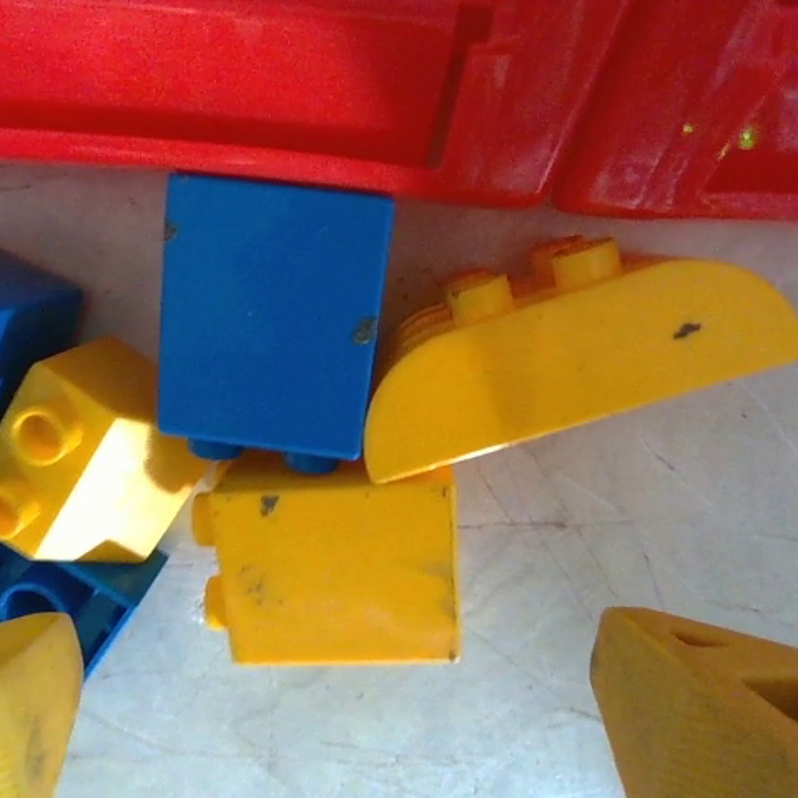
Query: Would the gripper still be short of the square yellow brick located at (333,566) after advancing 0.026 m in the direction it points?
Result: No
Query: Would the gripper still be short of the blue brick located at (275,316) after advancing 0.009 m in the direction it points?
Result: Yes
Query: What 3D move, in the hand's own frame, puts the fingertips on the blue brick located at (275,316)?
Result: 0.009 m to the left, 0.042 m up and 0.022 m forward
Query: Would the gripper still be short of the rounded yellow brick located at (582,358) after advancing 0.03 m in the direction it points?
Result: No
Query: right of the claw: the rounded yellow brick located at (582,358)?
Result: Yes
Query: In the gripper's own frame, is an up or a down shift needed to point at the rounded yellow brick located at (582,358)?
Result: Up
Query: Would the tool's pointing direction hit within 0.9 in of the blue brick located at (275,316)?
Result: No
